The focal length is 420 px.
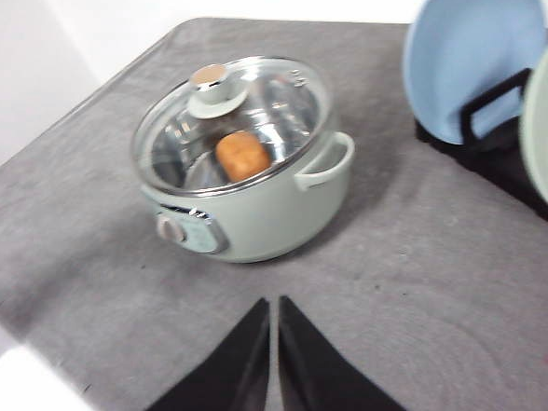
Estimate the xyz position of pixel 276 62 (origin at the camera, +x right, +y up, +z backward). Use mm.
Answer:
(3, 176, -523)

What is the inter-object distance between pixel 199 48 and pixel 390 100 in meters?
0.488

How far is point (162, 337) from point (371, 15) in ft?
2.266

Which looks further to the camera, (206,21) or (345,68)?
(206,21)

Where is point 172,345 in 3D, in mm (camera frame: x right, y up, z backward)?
(-110, -153, -460)

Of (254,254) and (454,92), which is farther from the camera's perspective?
(454,92)

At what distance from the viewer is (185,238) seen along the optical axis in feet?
1.500

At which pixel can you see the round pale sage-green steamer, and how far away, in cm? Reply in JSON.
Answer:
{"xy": [246, 221], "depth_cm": 42.6}

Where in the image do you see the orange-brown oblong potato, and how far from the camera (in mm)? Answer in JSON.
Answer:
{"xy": [242, 157], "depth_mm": 494}

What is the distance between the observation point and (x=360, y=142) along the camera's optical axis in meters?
0.600

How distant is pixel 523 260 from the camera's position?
0.422 m

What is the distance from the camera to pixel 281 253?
47.8cm

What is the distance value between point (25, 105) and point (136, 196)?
1016mm

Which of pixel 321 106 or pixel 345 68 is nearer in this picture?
pixel 321 106

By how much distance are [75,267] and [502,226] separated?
53.6 centimetres

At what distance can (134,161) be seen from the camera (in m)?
0.479

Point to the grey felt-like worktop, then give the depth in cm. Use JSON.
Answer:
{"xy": [414, 295], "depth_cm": 42.3}

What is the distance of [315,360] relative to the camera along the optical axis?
81mm

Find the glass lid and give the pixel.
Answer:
(274, 100)

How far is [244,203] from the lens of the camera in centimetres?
41.2

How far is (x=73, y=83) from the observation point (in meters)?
1.505
